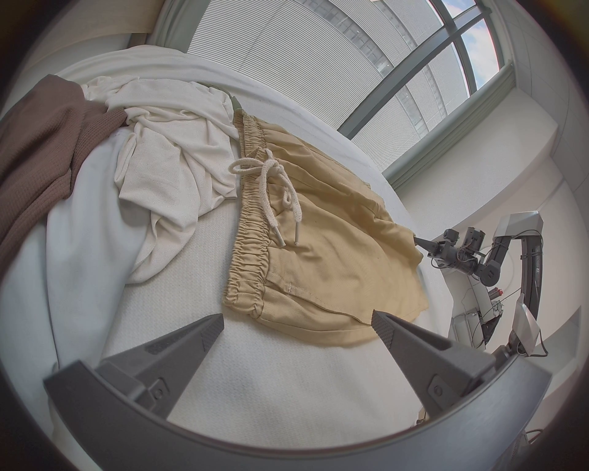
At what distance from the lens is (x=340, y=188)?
0.23m

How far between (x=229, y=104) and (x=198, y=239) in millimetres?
222

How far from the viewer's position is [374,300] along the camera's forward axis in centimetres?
21.0

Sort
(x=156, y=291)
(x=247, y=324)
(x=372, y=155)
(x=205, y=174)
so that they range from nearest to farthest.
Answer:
(x=156, y=291) → (x=247, y=324) → (x=205, y=174) → (x=372, y=155)

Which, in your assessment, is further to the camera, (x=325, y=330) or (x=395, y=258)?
(x=395, y=258)

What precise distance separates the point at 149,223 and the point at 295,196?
133 millimetres

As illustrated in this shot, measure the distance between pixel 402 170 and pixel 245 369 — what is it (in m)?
2.01

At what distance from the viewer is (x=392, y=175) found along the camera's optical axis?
59.82 inches

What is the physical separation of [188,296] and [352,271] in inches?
7.85

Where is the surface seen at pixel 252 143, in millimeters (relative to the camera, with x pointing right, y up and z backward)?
(-57, 126, -193)

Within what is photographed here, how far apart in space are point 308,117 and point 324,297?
2.660 ft

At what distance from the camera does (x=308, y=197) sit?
22.5 centimetres

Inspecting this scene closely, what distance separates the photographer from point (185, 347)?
50mm

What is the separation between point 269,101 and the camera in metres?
0.44

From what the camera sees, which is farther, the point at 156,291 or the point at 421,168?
the point at 421,168

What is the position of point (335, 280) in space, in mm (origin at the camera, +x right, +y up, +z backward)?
(49, -54, -185)

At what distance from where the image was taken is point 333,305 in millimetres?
157

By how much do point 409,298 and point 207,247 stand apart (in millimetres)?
377

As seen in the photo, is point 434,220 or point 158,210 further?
point 434,220

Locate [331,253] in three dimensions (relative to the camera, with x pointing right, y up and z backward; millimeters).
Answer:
(49, -23, -208)

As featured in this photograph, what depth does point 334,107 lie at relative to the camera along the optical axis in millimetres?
1047

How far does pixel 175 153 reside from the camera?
102 millimetres

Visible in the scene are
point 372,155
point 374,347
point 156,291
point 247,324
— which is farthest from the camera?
point 372,155
